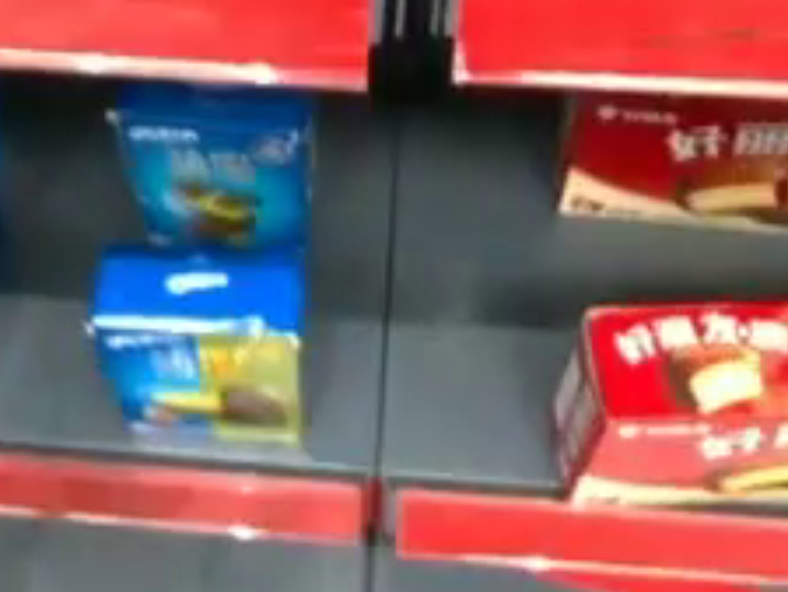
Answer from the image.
object width the dark blue cracker box seen at (197, 310) (centimeters) = 9.8
